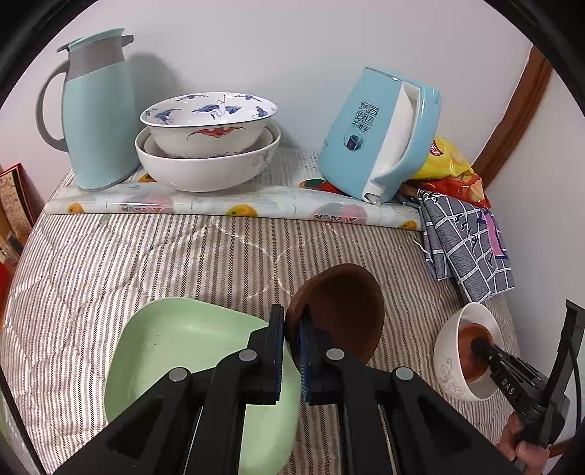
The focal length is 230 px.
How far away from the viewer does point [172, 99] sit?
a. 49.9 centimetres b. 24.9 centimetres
b

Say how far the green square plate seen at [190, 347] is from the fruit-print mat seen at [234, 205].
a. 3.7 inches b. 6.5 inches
b

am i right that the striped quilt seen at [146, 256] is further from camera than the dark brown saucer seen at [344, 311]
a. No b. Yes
b

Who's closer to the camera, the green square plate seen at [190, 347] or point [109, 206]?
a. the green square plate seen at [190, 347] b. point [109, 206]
a

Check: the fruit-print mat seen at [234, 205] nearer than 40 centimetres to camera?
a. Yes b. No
a

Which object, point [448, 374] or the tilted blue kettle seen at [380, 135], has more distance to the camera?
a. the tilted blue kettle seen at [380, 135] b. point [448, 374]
a

